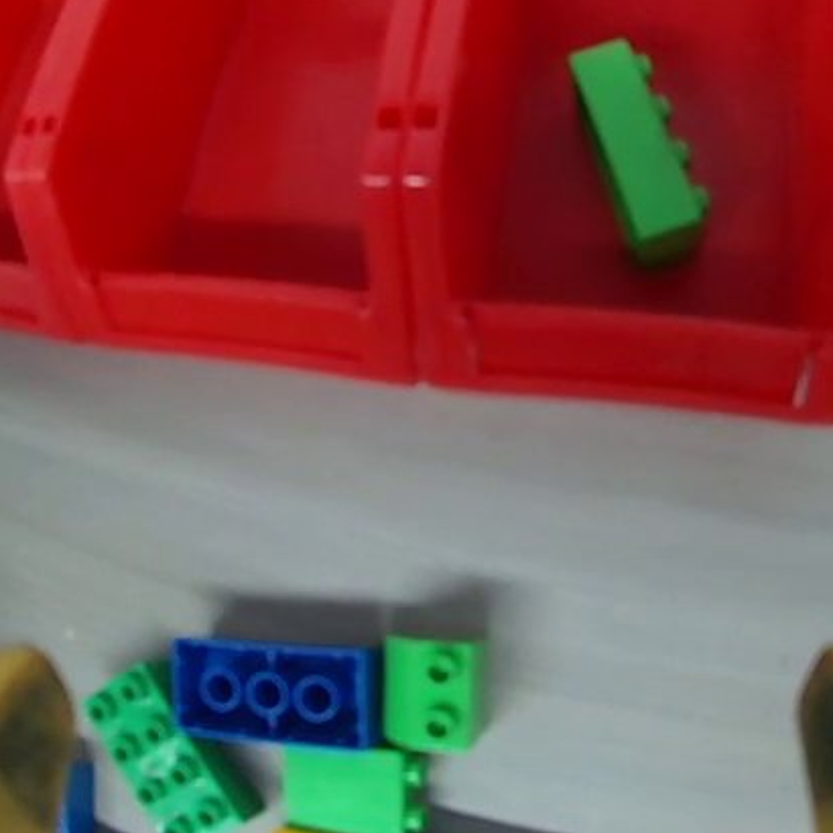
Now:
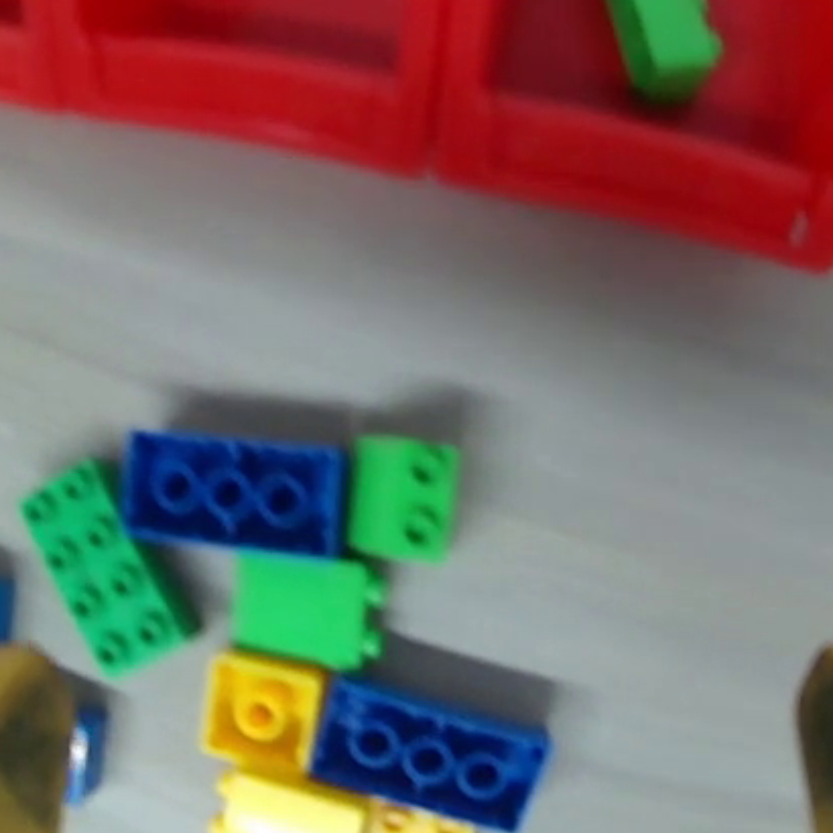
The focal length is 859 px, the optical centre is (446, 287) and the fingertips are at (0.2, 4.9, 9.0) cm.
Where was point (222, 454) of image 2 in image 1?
[259, 659]
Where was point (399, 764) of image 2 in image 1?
out of view
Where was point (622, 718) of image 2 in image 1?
out of view
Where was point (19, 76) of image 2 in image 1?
[37, 310]
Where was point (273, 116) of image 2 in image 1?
[267, 339]
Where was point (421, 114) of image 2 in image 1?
[402, 329]
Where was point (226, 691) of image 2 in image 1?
out of view
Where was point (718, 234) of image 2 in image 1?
[717, 407]
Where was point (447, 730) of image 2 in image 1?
out of view
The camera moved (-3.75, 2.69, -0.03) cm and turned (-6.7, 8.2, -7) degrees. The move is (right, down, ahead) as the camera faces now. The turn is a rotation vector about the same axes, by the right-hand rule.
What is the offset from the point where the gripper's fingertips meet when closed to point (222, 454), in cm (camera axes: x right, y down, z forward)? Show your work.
In image 1: (259, 659)
Lens distortion: too large to triangulate
Depth by eye ~ 23.8 cm
Right of the camera ~ -6.5 cm
Down from the camera ~ 4.8 cm
From the fingertips = (right, down, depth) - fingertips = (-6.5, 4.8, 23.8) - (0.2, 4.9, 9.0) = (-6.7, -0.1, 14.8) cm
Would closing now pinch that exact spot? no
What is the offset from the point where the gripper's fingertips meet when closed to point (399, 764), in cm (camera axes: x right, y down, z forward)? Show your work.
In image 1: out of view, so can't triangulate
Depth by eye ~ 21.5 cm
Right of the camera ~ -1.3 cm
Down from the camera ~ 13.6 cm
From the fingertips = (right, down, depth) - fingertips = (-1.3, 13.6, 21.5) - (0.2, 4.9, 9.0) = (-1.5, 8.7, 12.5) cm
Would closing now pinch that exact spot? no
